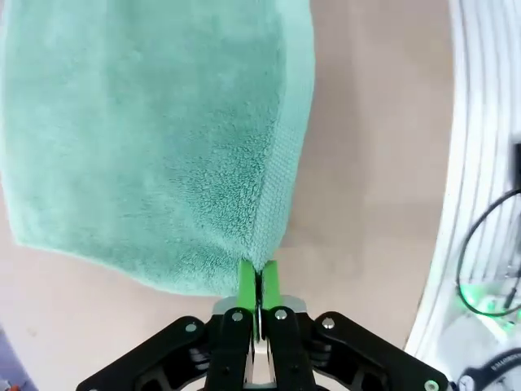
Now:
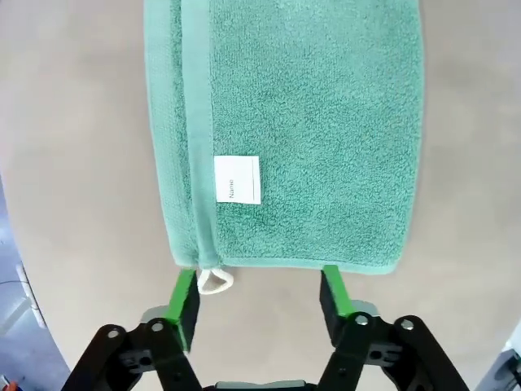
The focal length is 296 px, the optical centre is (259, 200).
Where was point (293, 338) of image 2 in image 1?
[116, 323]
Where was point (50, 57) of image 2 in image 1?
out of view
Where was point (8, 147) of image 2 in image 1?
out of view
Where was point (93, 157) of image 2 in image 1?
out of view
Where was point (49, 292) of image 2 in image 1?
out of view
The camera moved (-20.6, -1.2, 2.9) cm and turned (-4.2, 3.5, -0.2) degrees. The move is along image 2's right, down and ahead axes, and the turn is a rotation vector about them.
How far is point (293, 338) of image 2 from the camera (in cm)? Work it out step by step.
Same point in image 1: (116, 323)
Lens distortion: too large to triangulate
Depth ~ 25.0 cm
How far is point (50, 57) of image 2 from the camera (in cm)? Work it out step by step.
Same point in image 1: out of view, so can't triangulate
Depth ~ 17.0 cm
